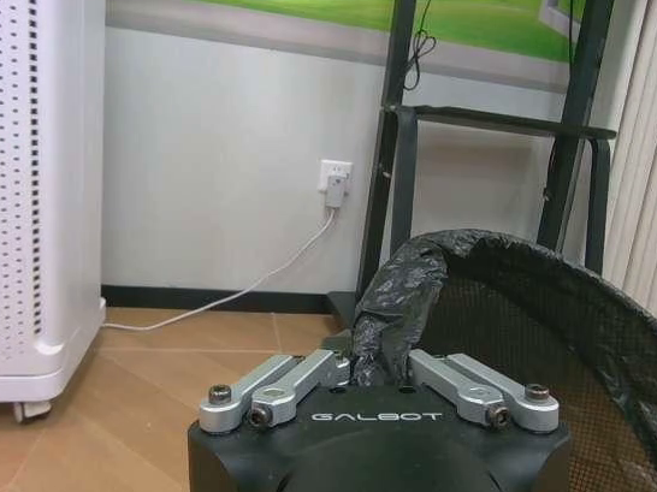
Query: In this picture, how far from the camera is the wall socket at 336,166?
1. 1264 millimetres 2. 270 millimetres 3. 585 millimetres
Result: 1
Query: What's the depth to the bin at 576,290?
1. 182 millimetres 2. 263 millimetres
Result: 2
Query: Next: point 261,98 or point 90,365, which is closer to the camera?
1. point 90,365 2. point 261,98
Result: 1
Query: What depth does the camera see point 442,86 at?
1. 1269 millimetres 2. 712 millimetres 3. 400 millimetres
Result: 1
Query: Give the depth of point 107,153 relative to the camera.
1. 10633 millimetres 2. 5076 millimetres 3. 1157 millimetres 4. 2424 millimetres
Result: 3
